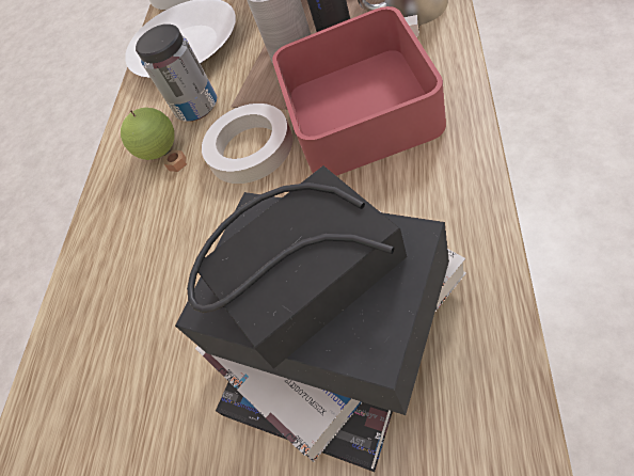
Question: So how far away from us is the jar at 176,72 in this picture?
Answer: It's roughly 669mm from the lens.

Question: Which is nearer to us in this shot, the spot at 570,403 or the bin at 358,88?
Answer: Going with the bin at 358,88.

Question: Quick check: how far is the mug at 278,15 from the box at 304,272?
Answer: Around 437mm, point to point.

Question: How far away does the mug at 278,15 sit from the point where this was shot?
Answer: Approximately 674mm.

Question: What's the depth to the box at 304,272?
Answer: That's 371mm.

Question: Please determine how far apart the jar at 176,72 and the bin at 358,88 are.
Answer: Looks like 234mm.

Question: How far is the spot at 20,226 from me, looking through this camera?
Answer: Approximately 2040mm.

